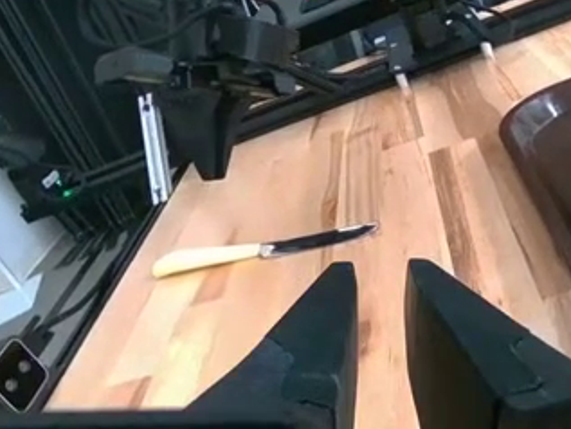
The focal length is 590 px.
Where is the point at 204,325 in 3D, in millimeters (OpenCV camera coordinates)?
(-60, 83, 450)

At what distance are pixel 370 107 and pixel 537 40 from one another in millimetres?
212

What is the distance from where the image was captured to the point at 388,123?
2.085 feet

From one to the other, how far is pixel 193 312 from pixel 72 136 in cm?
242.9

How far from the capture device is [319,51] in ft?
3.397

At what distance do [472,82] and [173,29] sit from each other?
34.8 cm

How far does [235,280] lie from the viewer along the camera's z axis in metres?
0.489

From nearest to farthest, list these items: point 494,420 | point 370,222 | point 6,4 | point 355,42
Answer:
point 494,420
point 370,222
point 355,42
point 6,4

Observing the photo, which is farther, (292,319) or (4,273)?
(4,273)

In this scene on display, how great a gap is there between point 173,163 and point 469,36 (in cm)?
42.8

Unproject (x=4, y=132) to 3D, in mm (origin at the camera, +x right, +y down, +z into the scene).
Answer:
(-438, -129, 929)

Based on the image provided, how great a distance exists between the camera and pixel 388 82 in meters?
0.732

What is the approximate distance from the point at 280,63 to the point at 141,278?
0.248 metres

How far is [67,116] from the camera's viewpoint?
8.689 ft

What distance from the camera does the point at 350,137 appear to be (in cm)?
64.6

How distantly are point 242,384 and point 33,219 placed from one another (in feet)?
3.095

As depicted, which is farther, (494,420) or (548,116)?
(548,116)

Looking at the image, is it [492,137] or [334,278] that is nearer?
[334,278]

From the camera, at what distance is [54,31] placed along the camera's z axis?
2529mm

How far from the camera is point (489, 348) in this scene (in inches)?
2.71

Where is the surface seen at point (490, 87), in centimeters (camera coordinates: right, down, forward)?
(21.9, -13.5, 60.2)

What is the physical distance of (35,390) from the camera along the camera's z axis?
44.5 centimetres

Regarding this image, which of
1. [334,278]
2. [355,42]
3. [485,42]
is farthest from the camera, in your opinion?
[355,42]
